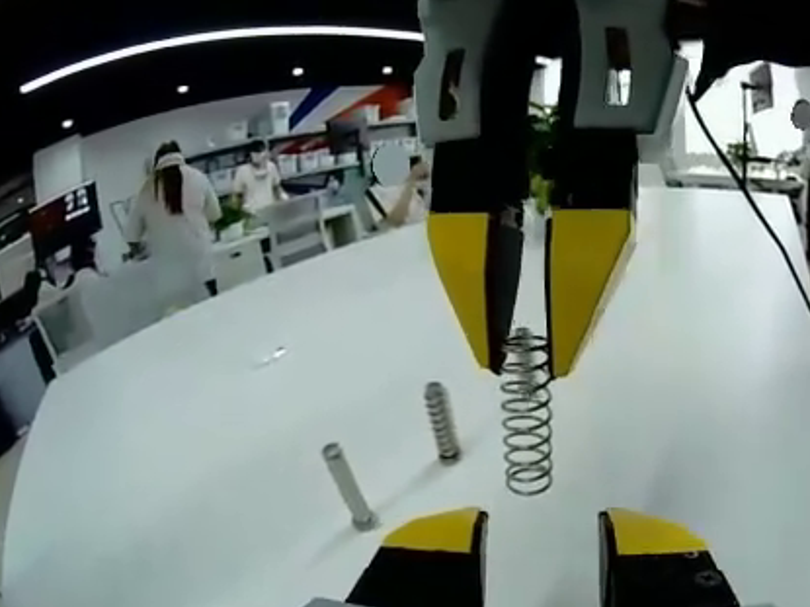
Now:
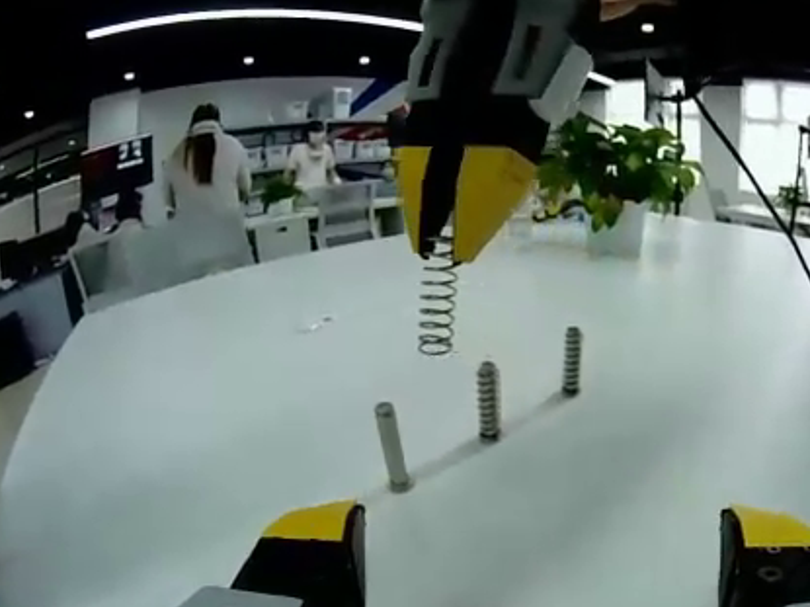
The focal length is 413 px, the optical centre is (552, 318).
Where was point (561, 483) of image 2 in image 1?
[530, 497]
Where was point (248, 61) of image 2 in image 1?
[183, 90]
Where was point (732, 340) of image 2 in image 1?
[696, 312]
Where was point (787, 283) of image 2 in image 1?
[748, 242]
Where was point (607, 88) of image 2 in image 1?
[544, 68]
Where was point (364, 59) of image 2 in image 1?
[297, 70]
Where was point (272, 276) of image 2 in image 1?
[228, 307]
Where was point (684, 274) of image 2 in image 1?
[639, 247]
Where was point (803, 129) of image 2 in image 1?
[745, 85]
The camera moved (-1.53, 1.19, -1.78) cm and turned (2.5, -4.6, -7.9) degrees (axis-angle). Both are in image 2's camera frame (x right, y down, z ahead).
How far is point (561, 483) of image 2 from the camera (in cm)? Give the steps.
Match in image 1: (530, 497)
Lens distortion: too large to triangulate
Estimated depth ~ 24.2 cm
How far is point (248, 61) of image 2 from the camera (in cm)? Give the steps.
Match in image 1: (183, 90)
Lens distortion: too large to triangulate
Estimated depth ~ 340.2 cm
